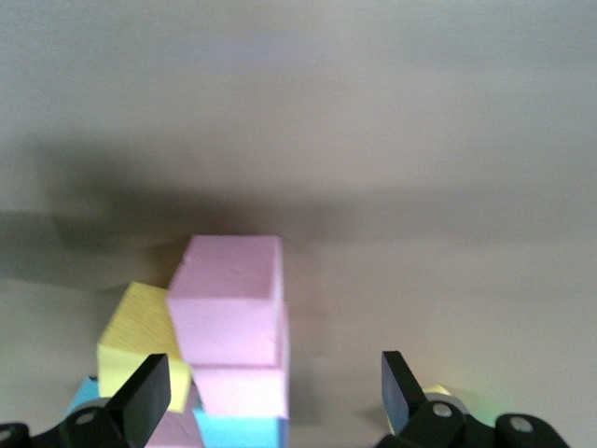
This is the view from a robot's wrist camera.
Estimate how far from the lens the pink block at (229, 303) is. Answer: In camera coordinates, the pink block at (229, 303) has a depth of 20.1 cm.
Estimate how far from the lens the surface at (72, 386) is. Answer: In camera coordinates, the surface at (72, 386) has a depth of 36.1 cm.
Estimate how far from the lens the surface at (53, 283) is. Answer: In camera coordinates, the surface at (53, 283) has a depth of 28.2 cm.
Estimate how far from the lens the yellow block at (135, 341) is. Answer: In camera coordinates, the yellow block at (135, 341) has a depth of 23.3 cm.
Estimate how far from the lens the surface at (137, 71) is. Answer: In camera coordinates, the surface at (137, 71) has a depth of 19.4 cm.
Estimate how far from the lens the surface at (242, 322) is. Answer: In camera coordinates, the surface at (242, 322) has a depth of 20.9 cm.
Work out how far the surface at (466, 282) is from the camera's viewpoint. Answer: In camera coordinates, the surface at (466, 282) has a depth of 27.6 cm.
